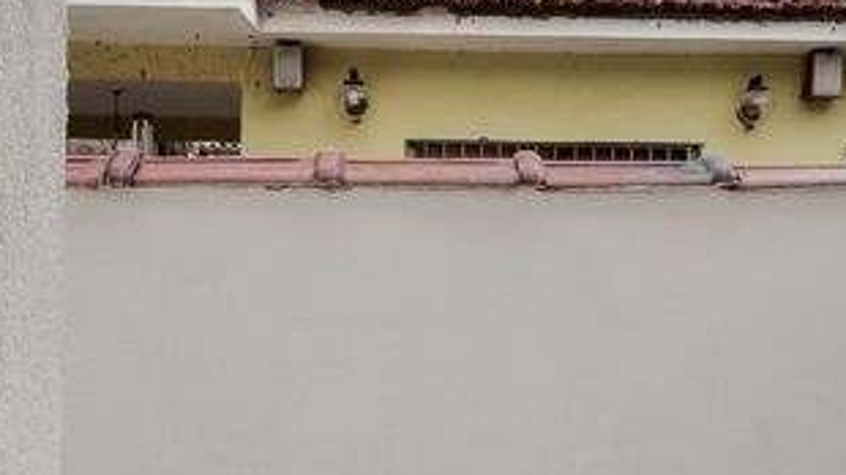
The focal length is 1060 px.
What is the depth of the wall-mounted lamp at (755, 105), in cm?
543.4
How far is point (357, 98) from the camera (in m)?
5.289
